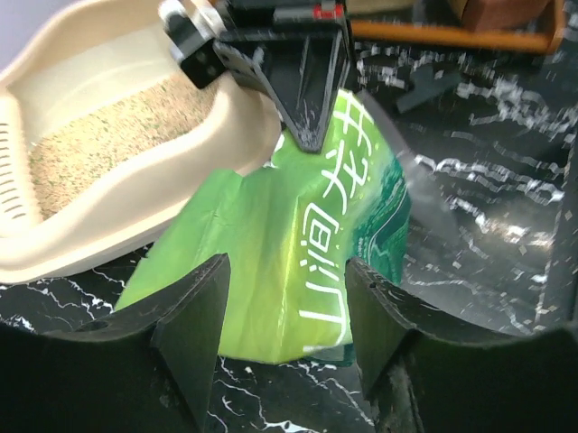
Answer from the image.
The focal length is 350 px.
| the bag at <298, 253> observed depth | 8.2 in |
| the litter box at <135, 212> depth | 13.6 in |
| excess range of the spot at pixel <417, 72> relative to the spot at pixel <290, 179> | 10.3 in |
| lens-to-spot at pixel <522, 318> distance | 14.3 in |
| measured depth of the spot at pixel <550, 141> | 17.1 in |
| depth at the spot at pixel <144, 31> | 18.0 in |
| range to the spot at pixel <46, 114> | 19.0 in |
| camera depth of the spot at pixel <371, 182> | 10.2 in |
